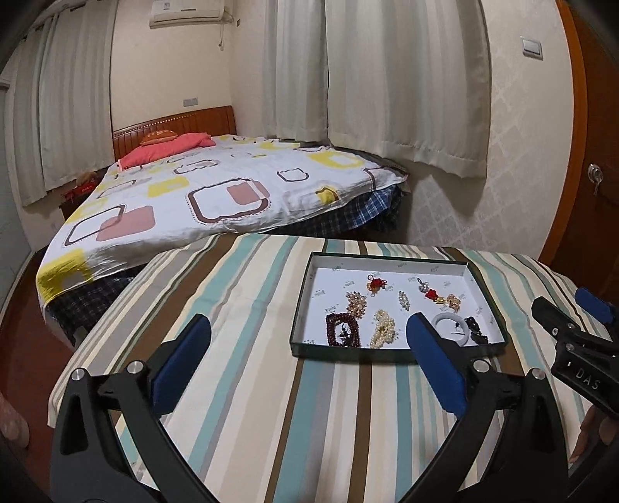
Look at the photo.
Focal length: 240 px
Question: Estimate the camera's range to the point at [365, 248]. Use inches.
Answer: 21.0 inches

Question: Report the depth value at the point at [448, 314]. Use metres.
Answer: 0.339 metres

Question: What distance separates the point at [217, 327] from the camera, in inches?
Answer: 13.3 inches

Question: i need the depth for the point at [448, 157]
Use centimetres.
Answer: 75.3 centimetres

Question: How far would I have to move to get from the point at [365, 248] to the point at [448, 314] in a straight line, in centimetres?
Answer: 24.7 centimetres

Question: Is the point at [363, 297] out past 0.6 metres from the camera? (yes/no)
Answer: no

